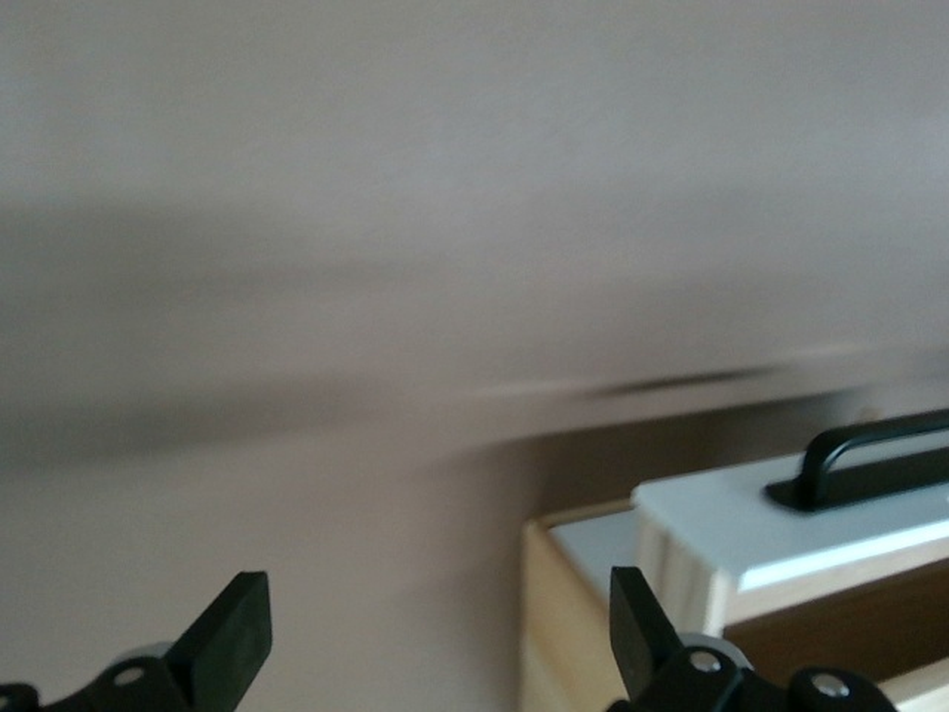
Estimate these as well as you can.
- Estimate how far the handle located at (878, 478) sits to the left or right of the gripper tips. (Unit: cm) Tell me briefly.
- 20.2 cm right, roughly.
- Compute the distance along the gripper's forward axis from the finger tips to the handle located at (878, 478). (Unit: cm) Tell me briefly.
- 11.0 cm forward.
